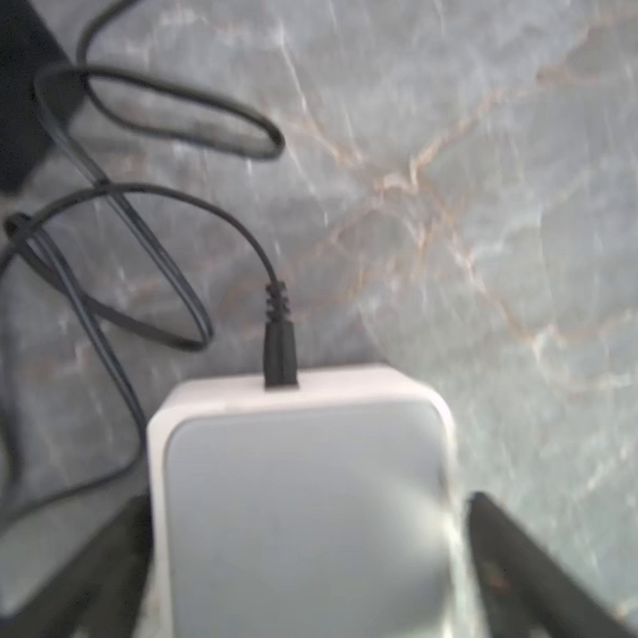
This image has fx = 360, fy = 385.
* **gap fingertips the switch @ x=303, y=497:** 0.7 in.
